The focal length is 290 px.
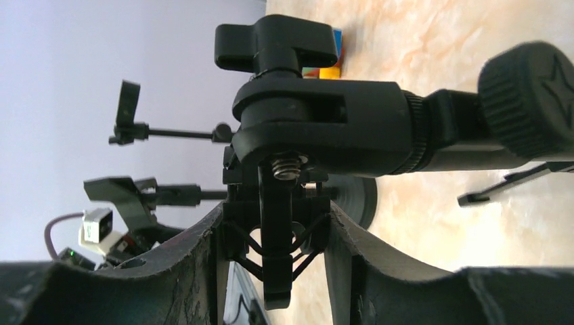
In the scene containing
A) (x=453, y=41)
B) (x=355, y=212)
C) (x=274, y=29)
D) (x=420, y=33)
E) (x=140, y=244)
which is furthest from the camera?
(x=140, y=244)

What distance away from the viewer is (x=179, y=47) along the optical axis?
0.710m

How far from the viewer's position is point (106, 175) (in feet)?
2.373

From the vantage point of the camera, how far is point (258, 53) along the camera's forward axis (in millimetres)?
113

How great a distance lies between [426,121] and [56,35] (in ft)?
2.608

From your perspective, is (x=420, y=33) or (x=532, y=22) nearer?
(x=532, y=22)

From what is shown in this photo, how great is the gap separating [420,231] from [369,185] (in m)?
0.075

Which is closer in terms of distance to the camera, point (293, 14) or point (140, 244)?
point (140, 244)

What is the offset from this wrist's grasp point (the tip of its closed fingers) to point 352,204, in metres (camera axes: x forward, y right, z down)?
(0.192, 0.080, 0.026)

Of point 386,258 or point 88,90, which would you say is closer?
point 386,258

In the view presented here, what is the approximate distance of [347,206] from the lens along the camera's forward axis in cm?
34.6

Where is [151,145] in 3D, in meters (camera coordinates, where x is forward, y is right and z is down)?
(0.744, -0.345, -0.049)

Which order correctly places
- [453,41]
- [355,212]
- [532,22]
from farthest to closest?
[355,212] → [453,41] → [532,22]

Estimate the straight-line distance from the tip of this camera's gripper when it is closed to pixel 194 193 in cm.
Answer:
16.9

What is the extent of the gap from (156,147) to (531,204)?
0.752 m

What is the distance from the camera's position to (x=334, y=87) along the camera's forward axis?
9.9cm

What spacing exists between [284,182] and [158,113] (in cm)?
71.4

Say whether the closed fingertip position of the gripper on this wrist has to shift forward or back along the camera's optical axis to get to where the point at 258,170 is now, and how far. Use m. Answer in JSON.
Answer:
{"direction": "back", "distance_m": 0.044}

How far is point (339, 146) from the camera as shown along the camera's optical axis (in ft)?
0.301

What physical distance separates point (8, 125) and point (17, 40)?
0.182 meters

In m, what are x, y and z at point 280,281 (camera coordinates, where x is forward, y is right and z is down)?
(0.119, -0.003, 0.048)

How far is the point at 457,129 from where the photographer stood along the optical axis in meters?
0.095

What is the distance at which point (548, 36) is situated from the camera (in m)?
0.182

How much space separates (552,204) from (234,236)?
19.3cm

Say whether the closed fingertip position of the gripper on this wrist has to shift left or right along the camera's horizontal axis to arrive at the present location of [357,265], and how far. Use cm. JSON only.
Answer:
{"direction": "right", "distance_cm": 2.3}

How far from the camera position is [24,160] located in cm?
65.4

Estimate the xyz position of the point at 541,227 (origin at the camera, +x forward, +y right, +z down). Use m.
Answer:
(0.182, 0.160, 0.039)
